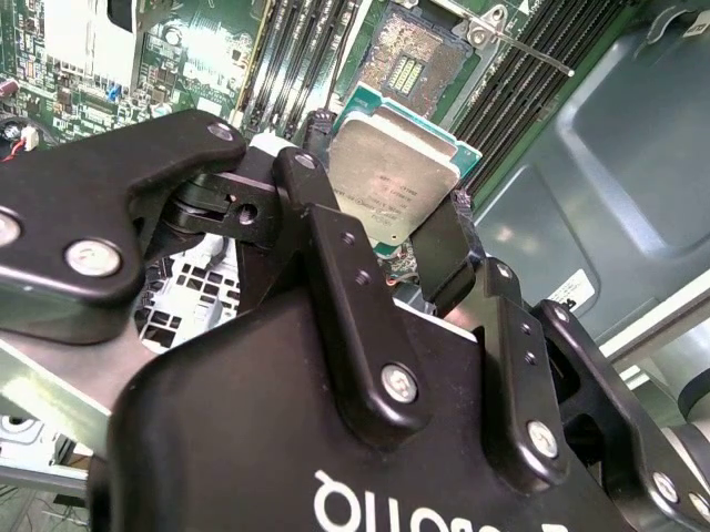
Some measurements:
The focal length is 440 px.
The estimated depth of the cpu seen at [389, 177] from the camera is 0.145 metres.
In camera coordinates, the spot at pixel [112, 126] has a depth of 0.267 metres.
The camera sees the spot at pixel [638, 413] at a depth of 0.101 metres.
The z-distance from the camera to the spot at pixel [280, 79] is 0.243 metres.
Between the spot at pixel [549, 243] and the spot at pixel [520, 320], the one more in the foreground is the spot at pixel [520, 320].
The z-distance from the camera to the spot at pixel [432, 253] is 0.151 metres.
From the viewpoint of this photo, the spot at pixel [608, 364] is 0.114 metres away.
